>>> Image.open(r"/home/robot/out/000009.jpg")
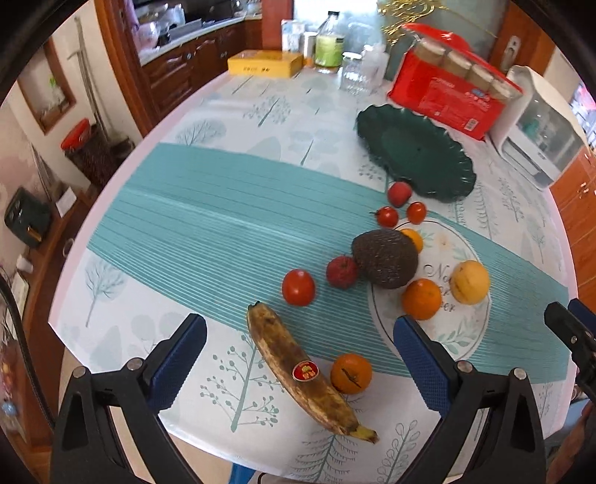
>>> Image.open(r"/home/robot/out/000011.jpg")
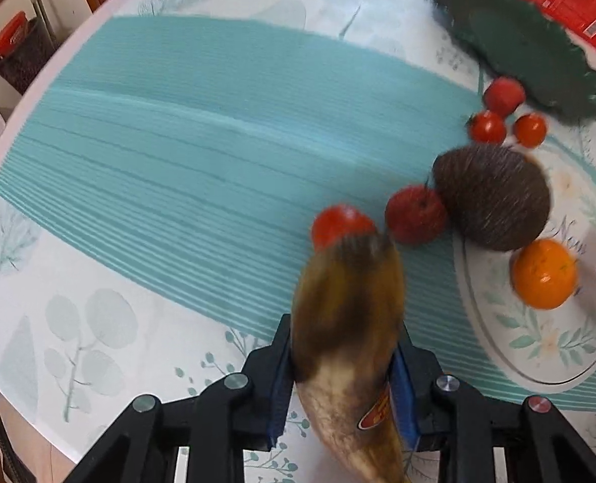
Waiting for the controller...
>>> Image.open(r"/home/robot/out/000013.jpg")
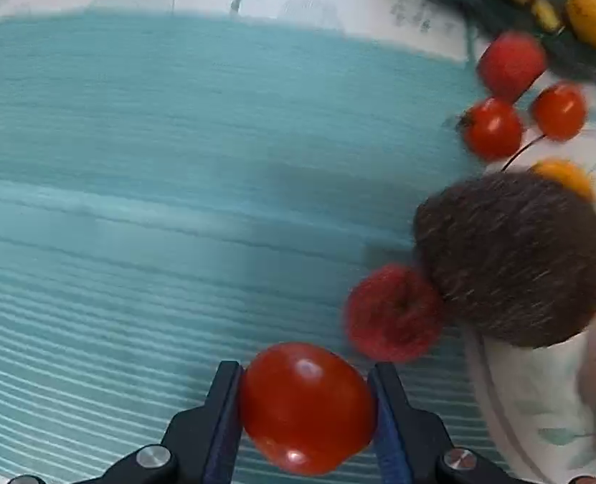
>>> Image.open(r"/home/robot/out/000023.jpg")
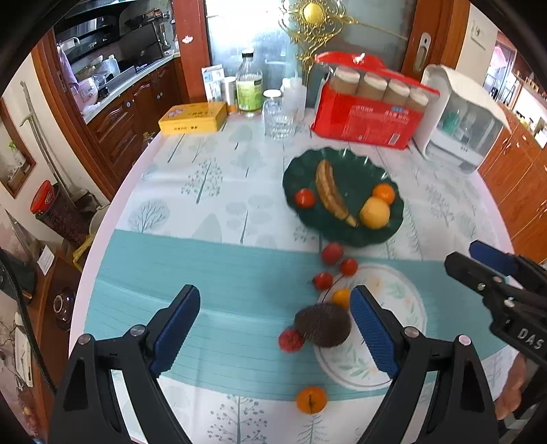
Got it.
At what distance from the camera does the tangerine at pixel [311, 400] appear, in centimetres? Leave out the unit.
19.3

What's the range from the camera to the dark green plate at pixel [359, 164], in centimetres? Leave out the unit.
42.1

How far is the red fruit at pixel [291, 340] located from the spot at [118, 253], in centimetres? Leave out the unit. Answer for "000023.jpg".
33.8

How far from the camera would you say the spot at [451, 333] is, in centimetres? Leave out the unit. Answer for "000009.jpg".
22.0

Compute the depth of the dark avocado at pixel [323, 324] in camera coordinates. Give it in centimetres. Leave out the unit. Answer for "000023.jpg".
22.4

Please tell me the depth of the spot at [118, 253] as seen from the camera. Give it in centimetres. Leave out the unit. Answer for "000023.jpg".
31.9

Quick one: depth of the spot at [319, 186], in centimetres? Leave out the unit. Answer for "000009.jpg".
29.7

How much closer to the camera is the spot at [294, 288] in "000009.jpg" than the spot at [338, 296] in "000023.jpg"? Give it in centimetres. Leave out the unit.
5.6

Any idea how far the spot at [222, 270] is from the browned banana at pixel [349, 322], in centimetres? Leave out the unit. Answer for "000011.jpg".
10.3

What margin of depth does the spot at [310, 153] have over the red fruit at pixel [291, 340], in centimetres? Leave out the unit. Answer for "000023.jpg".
17.9

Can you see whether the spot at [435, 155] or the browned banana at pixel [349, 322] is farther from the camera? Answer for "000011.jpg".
spot at [435, 155]

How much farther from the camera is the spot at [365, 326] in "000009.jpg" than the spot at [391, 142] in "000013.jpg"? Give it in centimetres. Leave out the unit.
4.0

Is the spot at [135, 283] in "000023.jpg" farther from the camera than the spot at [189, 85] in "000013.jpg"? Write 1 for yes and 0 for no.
1

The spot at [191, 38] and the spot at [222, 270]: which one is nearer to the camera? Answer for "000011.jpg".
spot at [222, 270]

